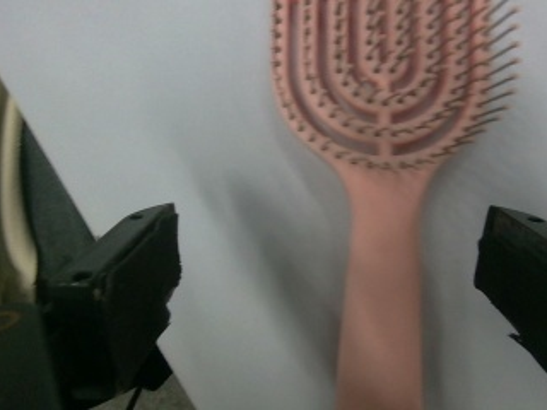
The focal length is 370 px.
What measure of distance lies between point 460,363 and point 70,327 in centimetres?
12.5

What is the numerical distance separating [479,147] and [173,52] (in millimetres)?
112

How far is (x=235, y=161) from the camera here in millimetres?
133

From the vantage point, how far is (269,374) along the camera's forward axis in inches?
5.35

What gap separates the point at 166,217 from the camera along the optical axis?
0.088 metres

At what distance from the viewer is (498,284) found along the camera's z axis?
84mm

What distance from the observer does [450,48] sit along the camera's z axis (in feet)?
0.375

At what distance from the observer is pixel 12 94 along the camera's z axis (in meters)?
0.140

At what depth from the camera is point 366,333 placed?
0.117 meters

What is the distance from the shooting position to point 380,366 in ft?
0.381

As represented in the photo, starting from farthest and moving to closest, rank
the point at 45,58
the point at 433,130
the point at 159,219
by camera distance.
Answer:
the point at 45,58 → the point at 433,130 → the point at 159,219

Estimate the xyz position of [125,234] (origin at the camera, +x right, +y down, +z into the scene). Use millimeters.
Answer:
(-30, 6, 77)

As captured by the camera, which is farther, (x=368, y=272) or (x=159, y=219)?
(x=368, y=272)

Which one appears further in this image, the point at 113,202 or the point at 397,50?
the point at 113,202

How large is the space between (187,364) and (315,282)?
5.7 centimetres

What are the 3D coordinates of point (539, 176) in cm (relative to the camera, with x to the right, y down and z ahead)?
(9.1, -1.0, 12.3)

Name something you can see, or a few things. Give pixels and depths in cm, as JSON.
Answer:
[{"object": "hairbrush", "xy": [385, 128], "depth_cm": 11.4}]
